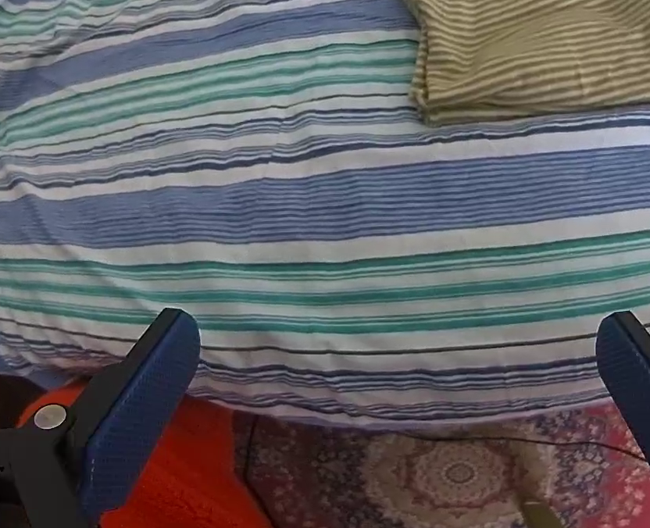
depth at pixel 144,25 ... 19.1 in
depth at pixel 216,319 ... 13.2 in
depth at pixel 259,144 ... 14.7 in
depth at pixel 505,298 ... 11.2 in
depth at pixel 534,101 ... 12.2 in
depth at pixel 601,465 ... 24.1 in
